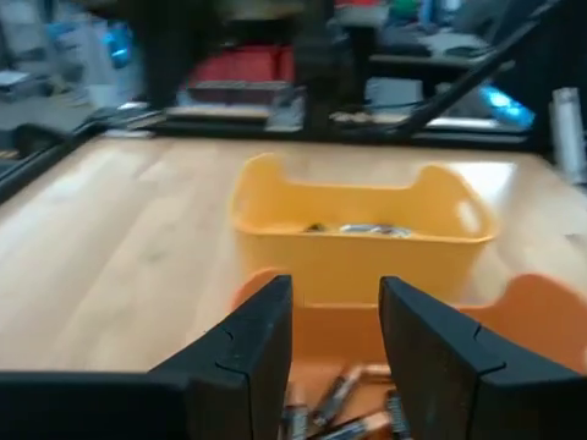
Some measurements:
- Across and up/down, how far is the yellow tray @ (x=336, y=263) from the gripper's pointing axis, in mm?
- It's 11 millimetres right and 67 millimetres down.
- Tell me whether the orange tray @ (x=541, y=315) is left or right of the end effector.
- Pretty sure it's right.
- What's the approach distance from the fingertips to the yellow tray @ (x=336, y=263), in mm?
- Roughly 159 millimetres ahead of the tips.
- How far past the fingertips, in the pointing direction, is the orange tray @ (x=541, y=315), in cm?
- 11.2 centimetres.
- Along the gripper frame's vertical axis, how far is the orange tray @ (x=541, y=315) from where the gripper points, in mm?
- Move 80 millimetres down.
